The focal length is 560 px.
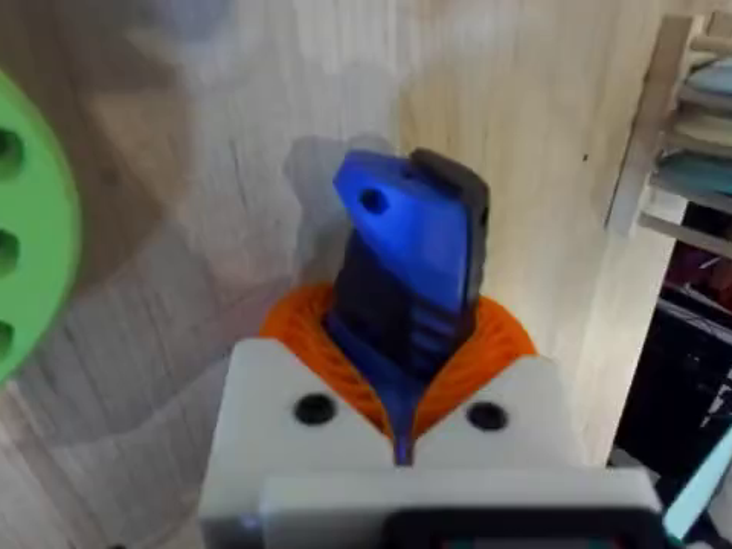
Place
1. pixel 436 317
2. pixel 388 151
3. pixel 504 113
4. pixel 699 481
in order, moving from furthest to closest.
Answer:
pixel 699 481 > pixel 504 113 > pixel 388 151 > pixel 436 317

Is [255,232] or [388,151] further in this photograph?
[388,151]

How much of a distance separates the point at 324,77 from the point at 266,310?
0.249ft

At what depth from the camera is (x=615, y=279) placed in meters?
0.404

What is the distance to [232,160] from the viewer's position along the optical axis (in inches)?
6.01

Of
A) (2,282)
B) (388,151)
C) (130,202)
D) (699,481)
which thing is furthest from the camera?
(699,481)

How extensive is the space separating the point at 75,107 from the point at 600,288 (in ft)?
1.165

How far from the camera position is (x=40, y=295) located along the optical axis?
11.4 centimetres

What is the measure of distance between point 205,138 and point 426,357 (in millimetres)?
85

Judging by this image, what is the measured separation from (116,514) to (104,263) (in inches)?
3.50

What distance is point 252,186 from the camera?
16.0 centimetres

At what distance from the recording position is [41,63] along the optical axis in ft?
0.374

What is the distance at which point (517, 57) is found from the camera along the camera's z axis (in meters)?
0.216

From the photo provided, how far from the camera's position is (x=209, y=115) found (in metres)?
0.142

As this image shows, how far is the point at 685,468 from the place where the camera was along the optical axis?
52.52 inches

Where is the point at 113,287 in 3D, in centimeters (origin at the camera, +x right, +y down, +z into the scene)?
(-6.4, 0.3, 14.6)

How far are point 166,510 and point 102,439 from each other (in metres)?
0.045

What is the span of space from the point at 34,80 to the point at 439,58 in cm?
12.2

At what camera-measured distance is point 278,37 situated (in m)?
0.145

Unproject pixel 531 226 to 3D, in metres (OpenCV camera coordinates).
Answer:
(0.085, -0.025, 0.284)

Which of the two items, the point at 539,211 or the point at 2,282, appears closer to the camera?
the point at 2,282

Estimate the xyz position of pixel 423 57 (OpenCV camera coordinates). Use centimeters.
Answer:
(1.9, -7.2, 18.2)
